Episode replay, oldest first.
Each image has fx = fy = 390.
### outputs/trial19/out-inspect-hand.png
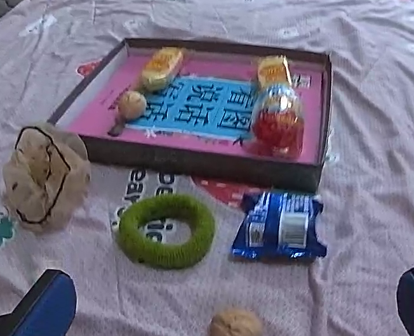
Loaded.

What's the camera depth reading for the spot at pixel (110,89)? roughly 51.1 cm
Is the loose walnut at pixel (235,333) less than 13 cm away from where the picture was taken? no
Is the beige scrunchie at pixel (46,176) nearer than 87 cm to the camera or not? yes
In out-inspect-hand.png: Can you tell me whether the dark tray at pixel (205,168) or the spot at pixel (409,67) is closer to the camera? the dark tray at pixel (205,168)
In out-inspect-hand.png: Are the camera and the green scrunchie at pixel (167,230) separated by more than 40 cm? no
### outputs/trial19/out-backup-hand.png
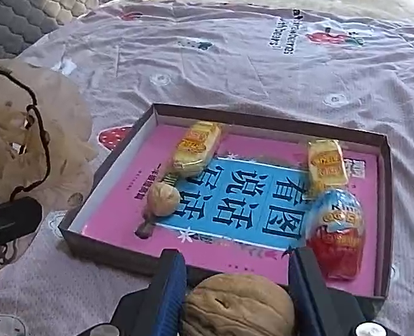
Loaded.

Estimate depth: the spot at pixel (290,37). roughly 72.8 cm
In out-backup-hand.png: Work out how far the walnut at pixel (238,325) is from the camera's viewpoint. roughly 9.4 cm
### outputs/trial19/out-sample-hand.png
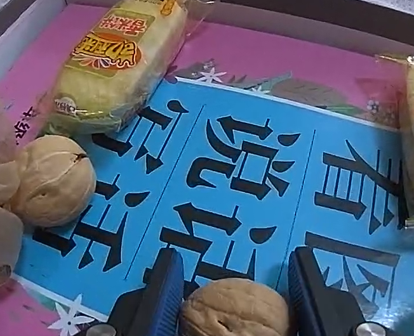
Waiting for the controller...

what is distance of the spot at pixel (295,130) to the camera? roughly 16.5 cm
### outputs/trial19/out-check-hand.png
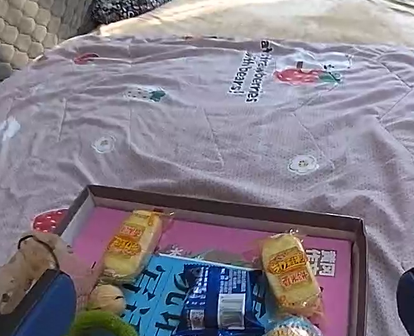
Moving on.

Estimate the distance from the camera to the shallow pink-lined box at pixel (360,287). roughly 30.4 cm
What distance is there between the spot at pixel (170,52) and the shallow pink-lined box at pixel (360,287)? roughly 62.5 cm
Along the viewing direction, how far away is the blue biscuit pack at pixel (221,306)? roughly 30.3 cm
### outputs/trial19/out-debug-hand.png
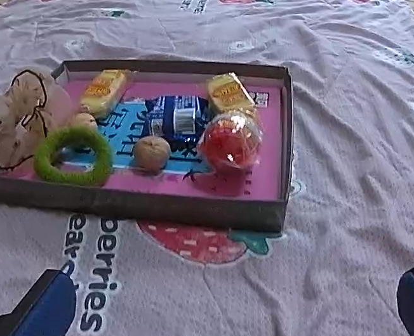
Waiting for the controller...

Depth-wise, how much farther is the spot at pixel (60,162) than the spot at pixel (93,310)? roughly 13.0 cm
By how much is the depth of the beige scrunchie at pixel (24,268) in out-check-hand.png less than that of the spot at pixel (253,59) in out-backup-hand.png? 33.3 cm
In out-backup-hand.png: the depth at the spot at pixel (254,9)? roughly 85.3 cm
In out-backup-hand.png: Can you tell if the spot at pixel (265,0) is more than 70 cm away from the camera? yes
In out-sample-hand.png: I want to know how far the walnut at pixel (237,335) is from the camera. roughly 9.4 cm
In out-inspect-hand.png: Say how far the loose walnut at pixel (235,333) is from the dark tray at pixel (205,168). roughly 18.0 cm
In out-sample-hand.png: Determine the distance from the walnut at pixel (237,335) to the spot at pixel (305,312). roughly 1.8 cm
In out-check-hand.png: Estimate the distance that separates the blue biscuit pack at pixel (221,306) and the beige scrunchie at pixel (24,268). roughly 17.2 cm
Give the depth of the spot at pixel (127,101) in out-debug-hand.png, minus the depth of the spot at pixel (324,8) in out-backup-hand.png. -45.1 cm
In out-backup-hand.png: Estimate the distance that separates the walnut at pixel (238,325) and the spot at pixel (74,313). roughly 26.9 cm
